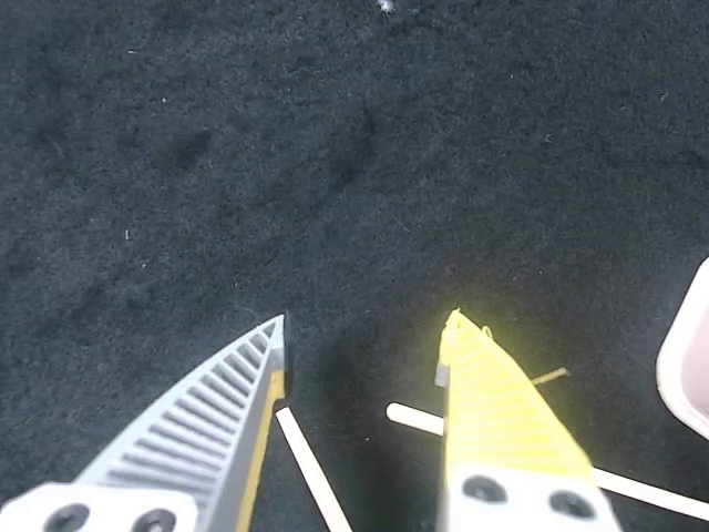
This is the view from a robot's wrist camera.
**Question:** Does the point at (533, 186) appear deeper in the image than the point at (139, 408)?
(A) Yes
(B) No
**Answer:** (A) Yes

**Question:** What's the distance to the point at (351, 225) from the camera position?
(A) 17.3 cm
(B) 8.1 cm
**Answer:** (A) 17.3 cm

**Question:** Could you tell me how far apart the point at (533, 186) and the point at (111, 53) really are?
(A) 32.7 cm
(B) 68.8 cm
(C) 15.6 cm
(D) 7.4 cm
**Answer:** (C) 15.6 cm

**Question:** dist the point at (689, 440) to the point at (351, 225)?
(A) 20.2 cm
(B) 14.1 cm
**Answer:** (B) 14.1 cm

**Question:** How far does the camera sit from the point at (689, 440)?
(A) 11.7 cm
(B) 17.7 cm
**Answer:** (B) 17.7 cm

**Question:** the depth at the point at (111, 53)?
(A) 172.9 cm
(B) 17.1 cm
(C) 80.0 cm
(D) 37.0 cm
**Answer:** (B) 17.1 cm

